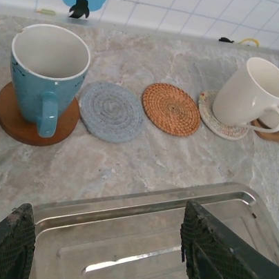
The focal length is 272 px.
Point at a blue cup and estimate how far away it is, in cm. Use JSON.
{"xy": [48, 70], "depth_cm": 33.5}
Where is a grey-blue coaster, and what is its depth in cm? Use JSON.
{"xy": [112, 110], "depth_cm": 40.6}
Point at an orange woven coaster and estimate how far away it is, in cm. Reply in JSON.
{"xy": [171, 109], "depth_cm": 45.2}
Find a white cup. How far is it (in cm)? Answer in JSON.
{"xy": [250, 98], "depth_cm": 39.9}
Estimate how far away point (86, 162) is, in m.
0.352
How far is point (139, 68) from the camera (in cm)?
49.2
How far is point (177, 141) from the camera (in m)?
0.423
